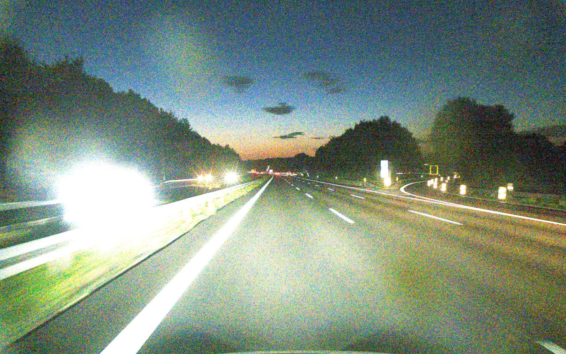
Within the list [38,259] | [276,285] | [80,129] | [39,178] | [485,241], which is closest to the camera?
[38,259]

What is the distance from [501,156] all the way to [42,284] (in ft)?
186

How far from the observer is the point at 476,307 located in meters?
5.67

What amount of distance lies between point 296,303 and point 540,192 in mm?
33323

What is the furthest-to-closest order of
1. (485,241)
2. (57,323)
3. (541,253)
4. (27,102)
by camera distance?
1. (27,102)
2. (485,241)
3. (541,253)
4. (57,323)

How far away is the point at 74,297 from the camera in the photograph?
19.4ft

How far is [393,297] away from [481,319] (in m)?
1.19

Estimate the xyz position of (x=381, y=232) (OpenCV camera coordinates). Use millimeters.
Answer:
(2552, 1522, 12939)

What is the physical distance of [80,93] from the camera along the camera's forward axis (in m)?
66.1

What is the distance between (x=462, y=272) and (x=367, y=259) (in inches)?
71.1

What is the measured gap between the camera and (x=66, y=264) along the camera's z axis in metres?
7.05

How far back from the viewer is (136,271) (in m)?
7.36

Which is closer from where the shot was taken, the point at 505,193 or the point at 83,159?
the point at 505,193

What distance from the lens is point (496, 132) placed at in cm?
5940

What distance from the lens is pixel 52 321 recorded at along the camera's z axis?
5.13 meters

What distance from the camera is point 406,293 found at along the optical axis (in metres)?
6.27

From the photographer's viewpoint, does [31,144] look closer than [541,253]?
No

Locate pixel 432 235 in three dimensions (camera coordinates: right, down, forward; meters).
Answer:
(3.82, 1.54, 12.52)

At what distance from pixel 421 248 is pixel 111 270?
6.27 meters

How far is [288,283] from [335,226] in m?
7.69

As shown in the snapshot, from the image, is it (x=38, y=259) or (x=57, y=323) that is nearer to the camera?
(x=57, y=323)

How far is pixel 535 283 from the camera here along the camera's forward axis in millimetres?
7058

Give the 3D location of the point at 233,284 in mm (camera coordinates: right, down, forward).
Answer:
(-752, 1457, 6596)
